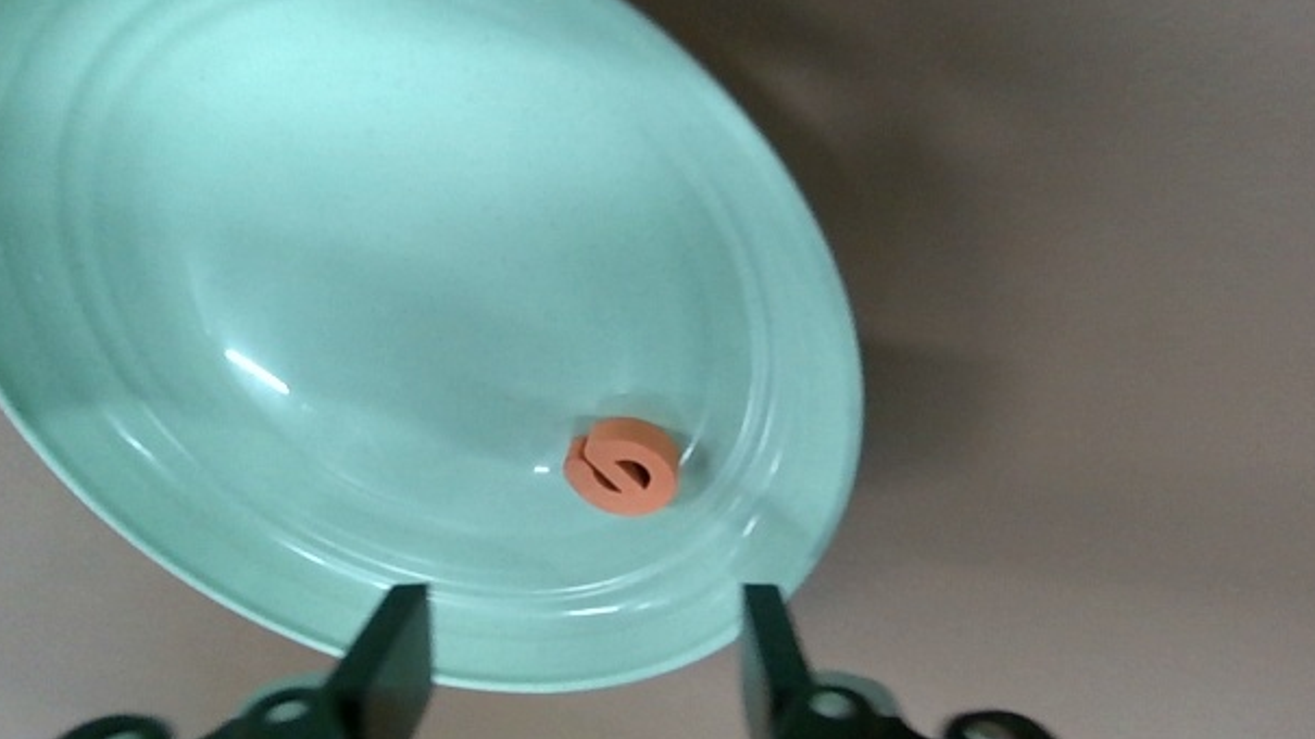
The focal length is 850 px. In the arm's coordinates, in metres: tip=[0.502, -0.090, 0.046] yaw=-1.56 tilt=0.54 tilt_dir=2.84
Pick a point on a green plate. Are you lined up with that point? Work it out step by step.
Green plate: pixel (333, 203)
Spot straight below the gripper: (626, 460)
Offset right in the picture ≈ -0.065 m
Offset up in the picture ≈ 0.060 m
Picture right, in the arm's axes = (cos(yaw), sin(yaw)) = (cos(-1.56), sin(-1.56)) = (0.011, -1.000)
Picture up, in the arm's axes = (-sin(yaw), cos(yaw)) = (1.000, 0.011)
Move = offset right × picture right + offset up × picture up = -0.065 × (0.011, -1.000) + 0.060 × (1.000, 0.011) = (0.059, 0.066) m
New position = tip + move = (0.502, -0.090) + (0.059, 0.066) = (0.561, -0.024) m
Distance to move = √(0.059² + 0.066²) = 0.089 m
Lined up (within 0.02 m)? 0.089 ≥ 0.02, so no
